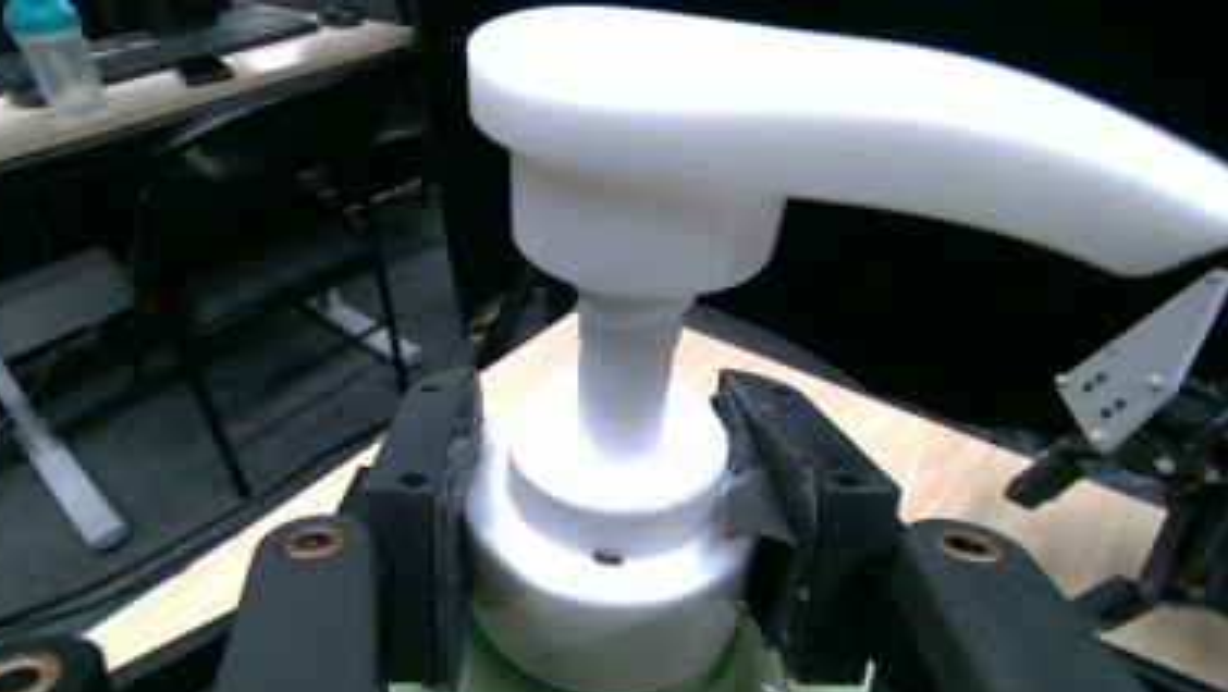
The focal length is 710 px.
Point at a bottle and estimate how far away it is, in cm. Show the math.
Position in the image: (63, 73)
Edge pixels: (33, 70), (85, 42)
Span in pixels = √((85 - 33)² + (70 - 42)²) = 59 px
Real span ≈ 8.1 cm
Distance = focal length · real span / span in pixels = 710 · 8.1 / 59 = 97.5 cm
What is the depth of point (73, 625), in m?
1.257
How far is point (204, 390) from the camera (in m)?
1.303
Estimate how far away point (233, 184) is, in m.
1.136
